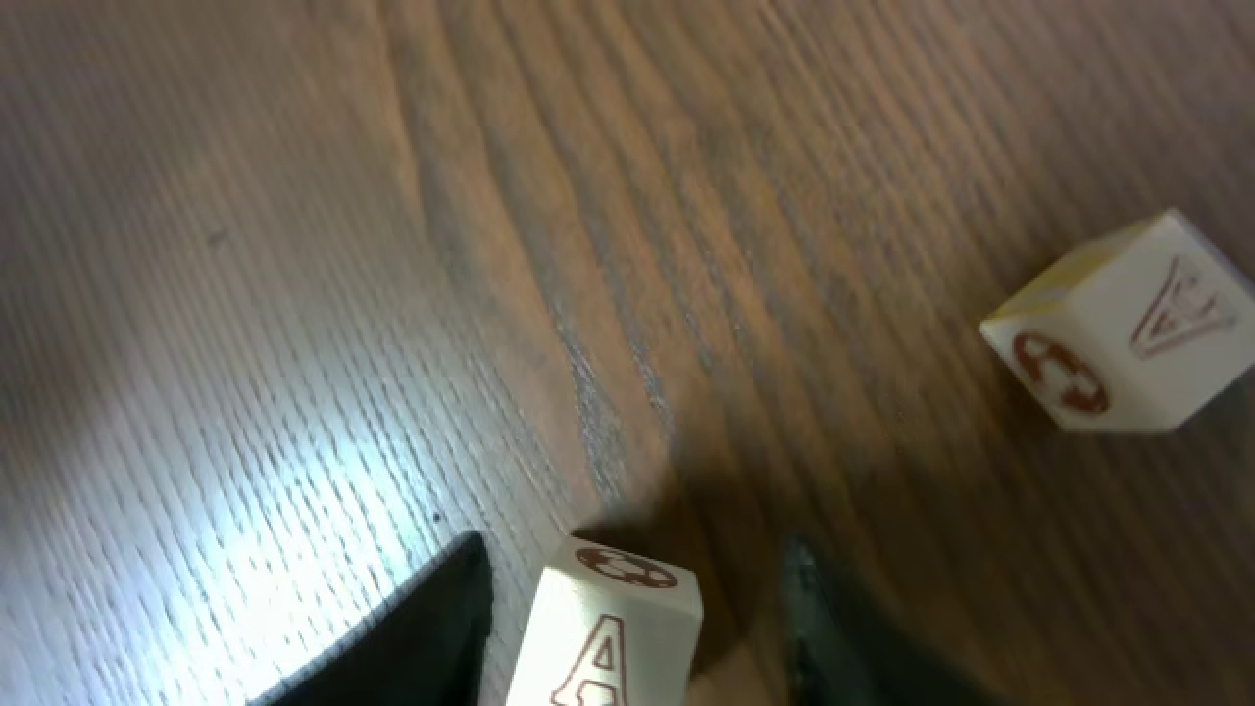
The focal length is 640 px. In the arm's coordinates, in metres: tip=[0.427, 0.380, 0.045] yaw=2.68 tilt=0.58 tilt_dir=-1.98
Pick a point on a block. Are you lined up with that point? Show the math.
Block: pixel (1122, 336)
Where the gripper would land: (628, 538)
Offset right in the picture ≈ 0.091 m
Offset up in the picture ≈ 0.041 m
Picture right, in the arm's axes = (cos(yaw), sin(yaw)) = (cos(2.68), sin(2.68)) = (-0.895, 0.445)
Picture up, in the arm's axes = (-sin(yaw), cos(yaw)) = (-0.445, -0.895)
Move = offset right * picture right + offset up * picture up = 0.091 * (-0.895, 0.445) + 0.041 * (-0.445, -0.895) = (-0.100, 0.004) m
Goal = tip + move = (0.427, 0.380) + (-0.100, 0.004) = (0.327, 0.384) m
Length of the move = sqrt((-0.100)^2 + 0.004^2) = 0.100 m
Lined up (within 0.02 m)? 0.100 >= 0.02, so no
